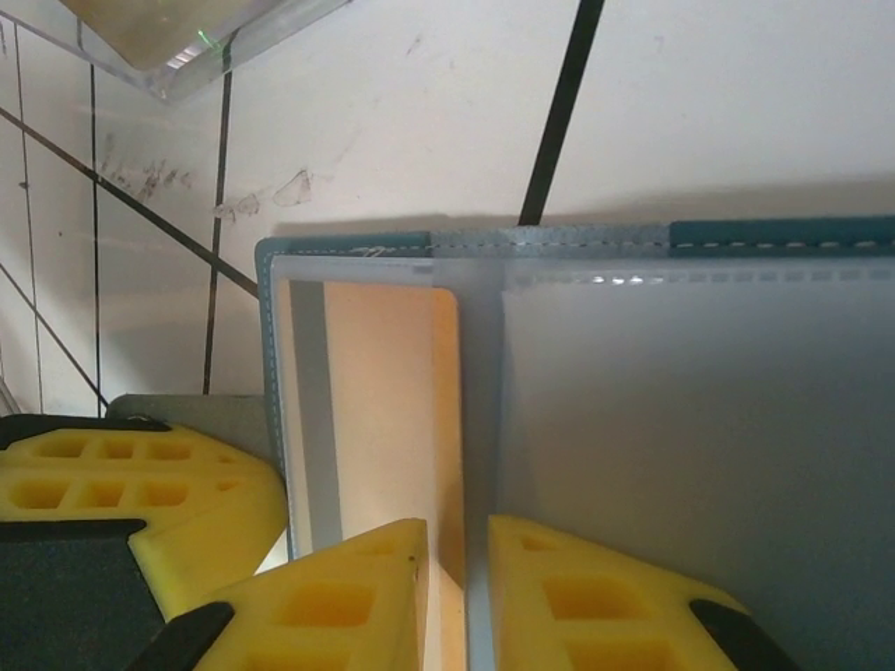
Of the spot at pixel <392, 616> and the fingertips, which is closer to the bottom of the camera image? the spot at pixel <392, 616>
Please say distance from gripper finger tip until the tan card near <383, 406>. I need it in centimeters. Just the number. 2.8
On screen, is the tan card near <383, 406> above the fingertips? yes
